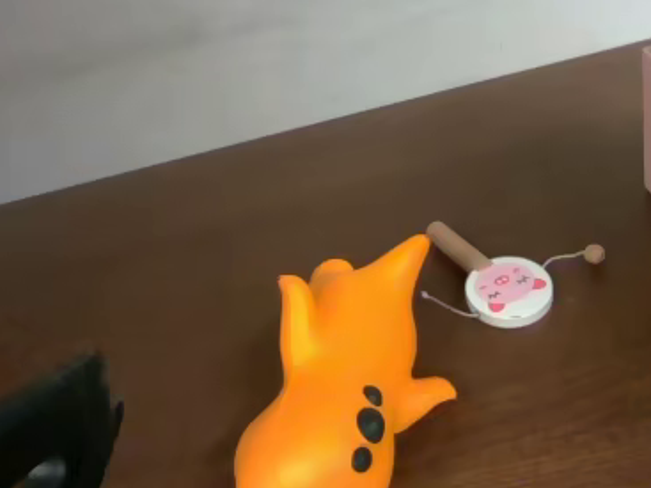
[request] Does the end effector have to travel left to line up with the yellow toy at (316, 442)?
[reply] yes
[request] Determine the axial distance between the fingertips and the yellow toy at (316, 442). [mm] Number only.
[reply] 79
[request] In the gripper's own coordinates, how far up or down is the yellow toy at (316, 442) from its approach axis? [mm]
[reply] 113 down
